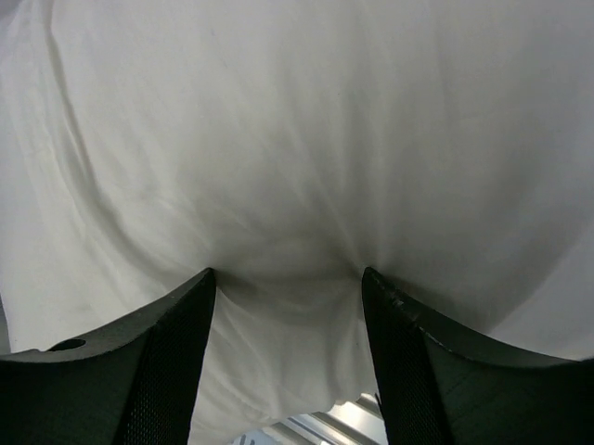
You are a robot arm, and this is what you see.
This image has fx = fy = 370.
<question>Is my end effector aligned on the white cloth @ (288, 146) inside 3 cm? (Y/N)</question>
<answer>N.</answer>
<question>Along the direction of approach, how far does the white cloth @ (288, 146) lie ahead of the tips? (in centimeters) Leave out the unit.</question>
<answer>2.4</answer>
